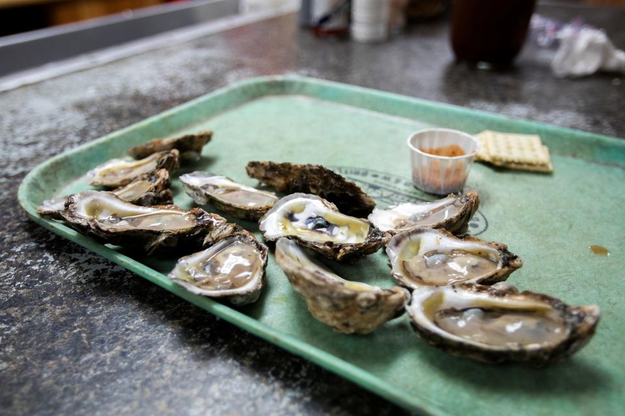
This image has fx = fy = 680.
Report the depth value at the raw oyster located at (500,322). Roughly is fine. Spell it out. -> thirty-three centimetres
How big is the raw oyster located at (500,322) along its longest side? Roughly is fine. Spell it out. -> nine centimetres
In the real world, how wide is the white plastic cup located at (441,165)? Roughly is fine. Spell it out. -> five centimetres
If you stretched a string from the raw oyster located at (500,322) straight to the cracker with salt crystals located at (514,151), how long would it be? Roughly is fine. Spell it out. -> nineteen centimetres
